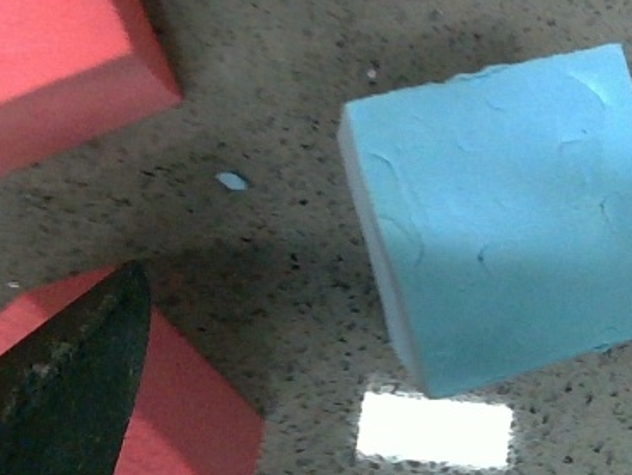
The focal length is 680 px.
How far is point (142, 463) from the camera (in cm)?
12.1
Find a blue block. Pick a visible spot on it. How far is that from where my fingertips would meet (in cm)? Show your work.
Where the fingertips would meet: at (435, 289), depth ~ 10.2 cm
Blue block: at (509, 197), depth ~ 13.3 cm
Forward = object depth - fingertip depth = 13.3 - 10.2 = 3.1 cm
Right of the fingertips ~ 1.8 cm
Down from the fingertips ~ -1.2 cm
Straight-line distance = sqrt(forward**2 + right**2 + down**2) = sqrt(3.1**2 + 1.8**2 + (-1.2)**2) = 3.8 cm
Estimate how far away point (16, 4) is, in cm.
12.4
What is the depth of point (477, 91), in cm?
13.5
